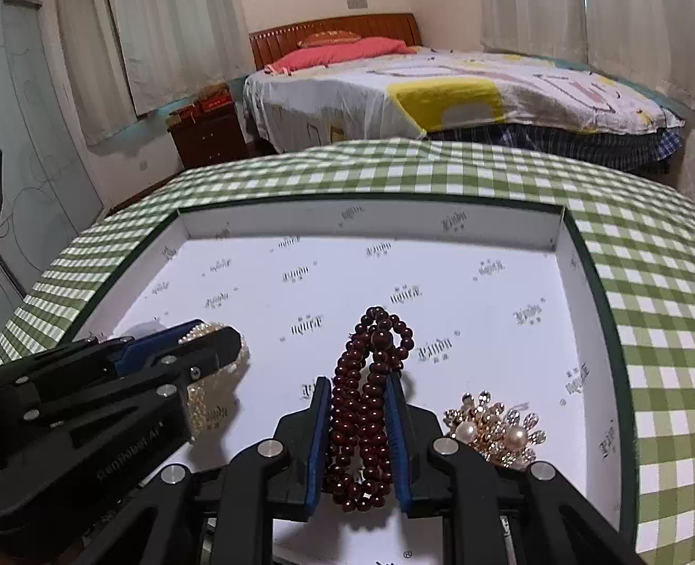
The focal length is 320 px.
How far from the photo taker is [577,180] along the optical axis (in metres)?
0.310

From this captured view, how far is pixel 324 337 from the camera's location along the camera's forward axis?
0.171 metres

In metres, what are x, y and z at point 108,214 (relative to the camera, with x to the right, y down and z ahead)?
(-1.822, -0.558, 1.913)

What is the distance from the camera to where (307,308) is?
19.1cm

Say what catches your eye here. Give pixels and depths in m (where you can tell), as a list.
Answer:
- bench [680,315]
- bed [445,84]: 0.435 m
- gold-and-pearl brooch [495,433]: 0.099 m

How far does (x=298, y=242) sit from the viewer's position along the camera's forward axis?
24.4 centimetres

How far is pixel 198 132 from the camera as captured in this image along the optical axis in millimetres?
1740

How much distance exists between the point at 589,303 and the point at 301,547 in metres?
0.173

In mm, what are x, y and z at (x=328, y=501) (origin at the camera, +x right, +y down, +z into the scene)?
(-8, 87, 107)

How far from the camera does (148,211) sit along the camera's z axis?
1.331 ft

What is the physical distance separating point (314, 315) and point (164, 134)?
2.464m

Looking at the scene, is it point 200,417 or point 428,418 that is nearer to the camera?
point 428,418

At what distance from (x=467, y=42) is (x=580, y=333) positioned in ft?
8.125

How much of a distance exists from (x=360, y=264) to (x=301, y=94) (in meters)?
0.782

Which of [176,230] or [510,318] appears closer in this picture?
[510,318]

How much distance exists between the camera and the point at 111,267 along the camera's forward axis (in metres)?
0.300

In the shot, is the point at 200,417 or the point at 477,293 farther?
the point at 477,293

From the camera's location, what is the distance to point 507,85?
454mm
